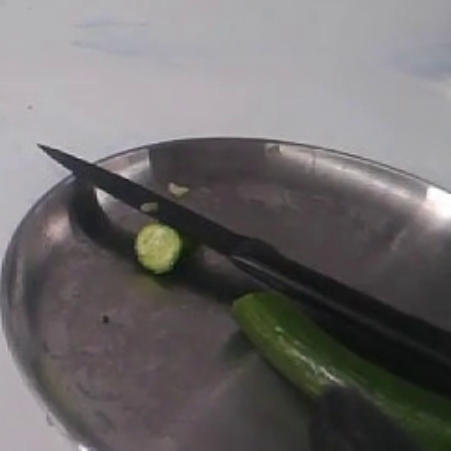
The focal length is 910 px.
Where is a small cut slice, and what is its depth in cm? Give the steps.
Pixel: (159, 248)
Endpoints: (144, 270), (169, 228)
Span in the image = sqrt((169 - 144)^2 + (270 - 228)^2) = 49 px
Physical span: about 2.1 cm
Depth = focal length * physical span / span in the image = 910 * 2.1 / 49 = 39.0 cm
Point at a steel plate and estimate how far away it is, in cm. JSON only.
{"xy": [94, 341], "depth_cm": 35.2}
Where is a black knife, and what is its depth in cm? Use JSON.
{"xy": [315, 295], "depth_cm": 37.2}
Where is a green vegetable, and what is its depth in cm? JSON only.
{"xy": [355, 377], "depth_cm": 32.3}
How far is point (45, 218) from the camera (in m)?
0.410
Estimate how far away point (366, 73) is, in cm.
61.7
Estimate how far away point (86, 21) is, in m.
0.649
